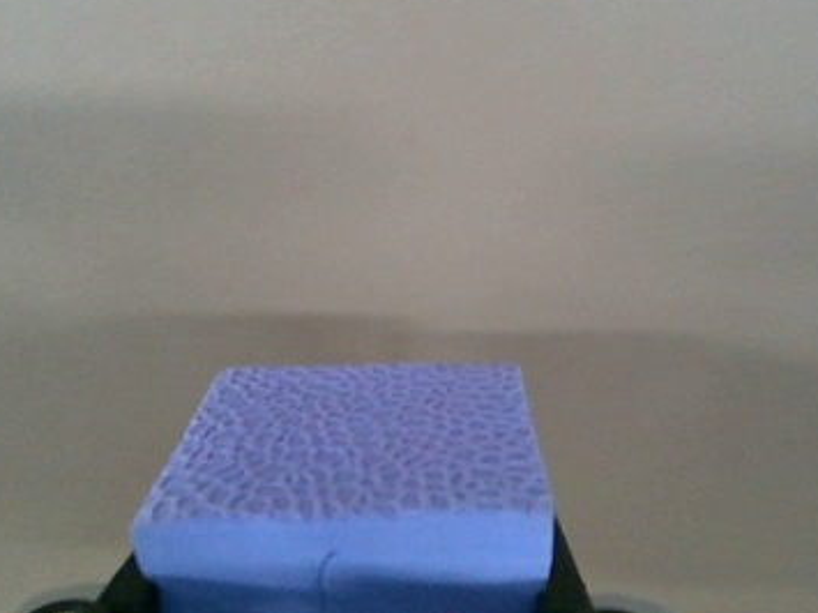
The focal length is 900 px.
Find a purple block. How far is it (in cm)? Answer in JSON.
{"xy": [346, 521], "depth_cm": 12.1}
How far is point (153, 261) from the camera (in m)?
0.231
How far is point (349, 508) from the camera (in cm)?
12.4
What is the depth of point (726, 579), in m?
0.247
